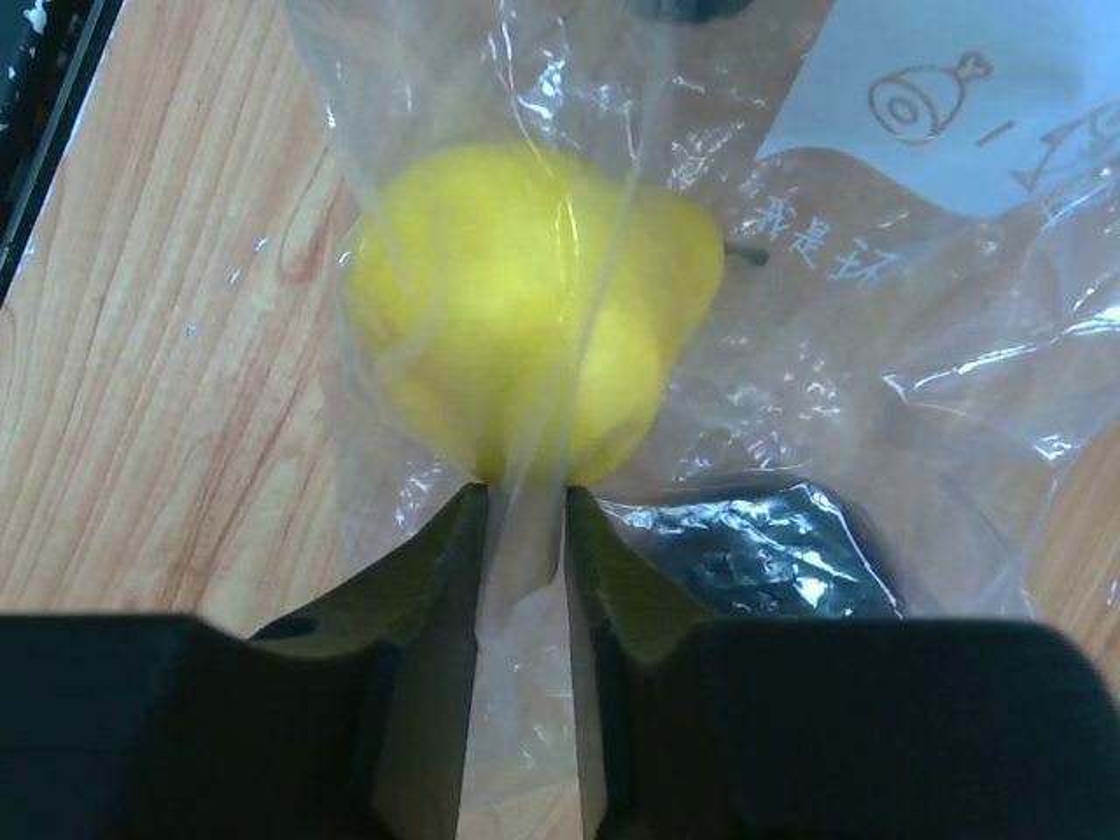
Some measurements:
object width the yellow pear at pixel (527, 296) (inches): 3.1
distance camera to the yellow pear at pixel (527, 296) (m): 0.143
